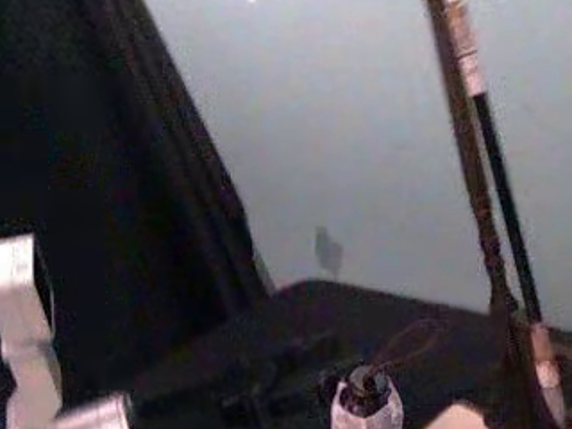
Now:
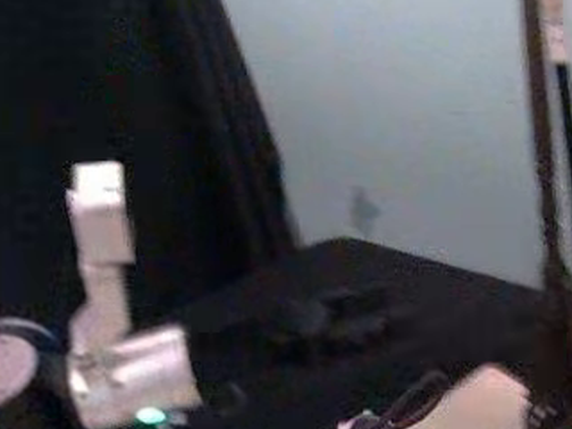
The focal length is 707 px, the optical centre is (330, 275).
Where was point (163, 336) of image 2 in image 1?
[101, 411]
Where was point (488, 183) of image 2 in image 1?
[443, 215]
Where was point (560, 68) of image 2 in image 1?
[477, 100]
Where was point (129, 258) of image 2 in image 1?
[48, 336]
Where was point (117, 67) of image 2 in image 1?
[66, 130]
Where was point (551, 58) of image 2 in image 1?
[469, 89]
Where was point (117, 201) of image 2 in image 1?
[27, 278]
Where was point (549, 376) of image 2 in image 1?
[511, 413]
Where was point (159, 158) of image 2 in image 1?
[118, 217]
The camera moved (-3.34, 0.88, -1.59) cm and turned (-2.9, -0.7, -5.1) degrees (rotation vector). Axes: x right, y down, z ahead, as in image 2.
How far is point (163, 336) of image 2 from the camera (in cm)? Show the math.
In image 1: (101, 411)
Lens distortion: small
With the camera's turn undone = (101, 411) rotated by (2.9, 0.7, 5.1) degrees = (103, 354)
Shift in x = 103 - 163 = -60 px
Pixels from centre = 103 - 330 = -227 px
Depth = (focal length · move right - pixels from centre · move ahead) / shift = (707 · (-3.34) - (-227) · (-1.59)) / (-60) = (-2361.38 - 360.93) / (-60) = -2722.31 / (-60) = 45.4 cm
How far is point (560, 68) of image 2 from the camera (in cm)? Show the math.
In image 1: (477, 100)
Lens distortion: small
With the camera's turn undone = (477, 100) rotated by (2.9, 0.7, 5.1) degrees = (505, 75)
Shift in x = 505 - 560 = -55 px
Pixels from centre = 505 - 330 = 175 px
Depth = (focal length · move right - pixels from centre · move ahead) / shift = (707 · (-3.34) - 175 · (-1.59)) / (-55) = (-2361.38 - (-278.25)) / (-55) = -2083.13 / (-55) = 37.9 cm
